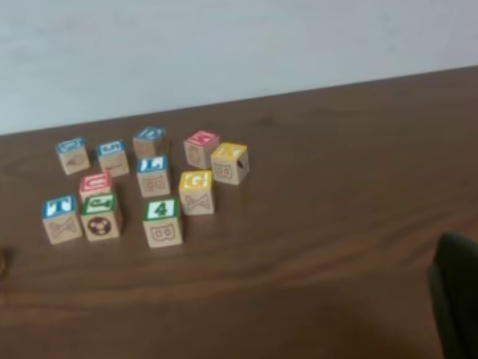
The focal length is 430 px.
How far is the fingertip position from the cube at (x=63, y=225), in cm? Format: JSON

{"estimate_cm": 33.4}

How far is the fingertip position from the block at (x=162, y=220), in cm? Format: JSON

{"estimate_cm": 28.0}

